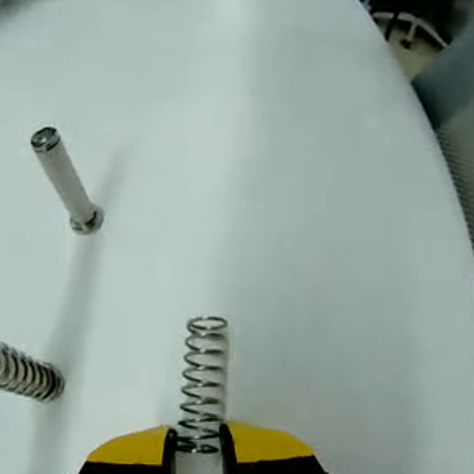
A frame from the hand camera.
Question: If the robot clears objects from left to right in the image, which does it pick first, the covered pin at (5, 366) or the spring?
Answer: the covered pin

Question: Would a robot that believes the covered pin at (5, 366) is further right than the spring in this view be mistaken?
Answer: yes

Question: Would a gripper starting at the right edge of the image have more or less risk of hitting the bare pin at (64, 180) than one at the left edge?
Answer: less

